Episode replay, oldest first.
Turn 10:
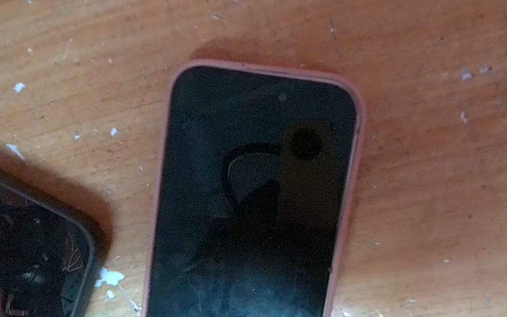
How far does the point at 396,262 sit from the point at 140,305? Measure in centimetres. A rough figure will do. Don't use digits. eleven centimetres
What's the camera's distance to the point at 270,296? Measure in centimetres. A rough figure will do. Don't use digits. fourteen centimetres
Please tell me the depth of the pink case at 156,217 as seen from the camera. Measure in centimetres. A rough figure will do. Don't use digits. fourteen centimetres
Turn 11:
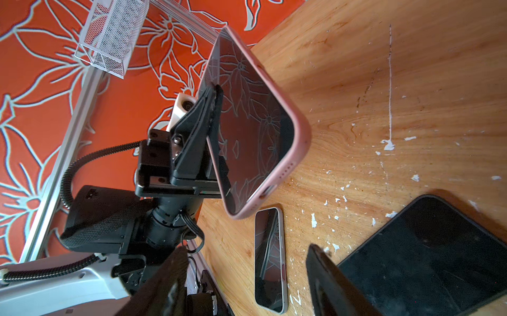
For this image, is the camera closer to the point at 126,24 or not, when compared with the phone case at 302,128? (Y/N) N
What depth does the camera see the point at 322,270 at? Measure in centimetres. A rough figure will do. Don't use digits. eight centimetres
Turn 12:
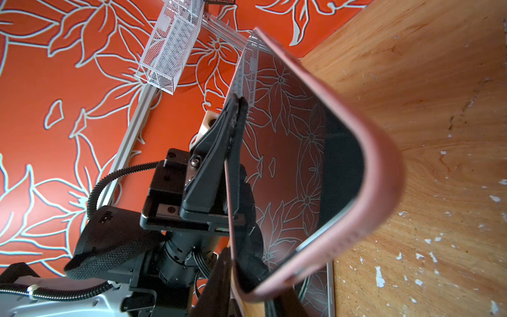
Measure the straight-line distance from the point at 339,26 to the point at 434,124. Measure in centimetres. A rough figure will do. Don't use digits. forty-one centimetres
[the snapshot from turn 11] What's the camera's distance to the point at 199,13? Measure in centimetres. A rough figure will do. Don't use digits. sixty-four centimetres
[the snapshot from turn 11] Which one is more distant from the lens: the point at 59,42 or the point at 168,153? the point at 59,42
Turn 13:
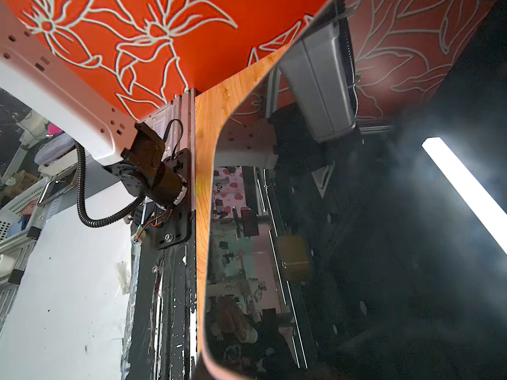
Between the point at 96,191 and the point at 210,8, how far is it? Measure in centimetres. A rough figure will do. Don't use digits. forty-nine centimetres
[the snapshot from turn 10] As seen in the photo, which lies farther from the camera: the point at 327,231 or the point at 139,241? the point at 139,241
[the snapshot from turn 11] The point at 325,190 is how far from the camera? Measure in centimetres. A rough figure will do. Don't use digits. twenty-seven centimetres
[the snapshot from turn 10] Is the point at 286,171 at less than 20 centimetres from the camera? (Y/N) Y
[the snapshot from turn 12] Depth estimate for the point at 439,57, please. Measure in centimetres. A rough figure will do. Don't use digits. twenty-three centimetres
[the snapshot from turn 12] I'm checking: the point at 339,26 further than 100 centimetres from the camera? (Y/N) N
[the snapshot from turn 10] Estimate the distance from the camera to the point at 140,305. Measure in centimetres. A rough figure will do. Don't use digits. sixteen centimetres
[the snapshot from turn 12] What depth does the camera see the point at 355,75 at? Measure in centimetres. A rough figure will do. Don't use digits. thirty-six centimetres
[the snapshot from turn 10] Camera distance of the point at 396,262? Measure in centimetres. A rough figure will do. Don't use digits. fourteen centimetres
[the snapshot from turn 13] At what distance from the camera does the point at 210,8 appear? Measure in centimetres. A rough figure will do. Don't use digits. fifty-one centimetres
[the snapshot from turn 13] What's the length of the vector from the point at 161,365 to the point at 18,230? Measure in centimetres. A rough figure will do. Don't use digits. ninety-three centimetres
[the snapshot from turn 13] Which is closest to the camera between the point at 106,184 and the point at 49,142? the point at 106,184
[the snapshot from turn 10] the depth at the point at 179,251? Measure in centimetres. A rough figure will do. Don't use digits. fourteen centimetres
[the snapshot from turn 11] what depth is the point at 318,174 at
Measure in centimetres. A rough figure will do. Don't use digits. twenty-nine centimetres
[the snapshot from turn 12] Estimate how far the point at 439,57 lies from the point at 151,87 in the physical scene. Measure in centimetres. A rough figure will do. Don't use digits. sixty-eight centimetres
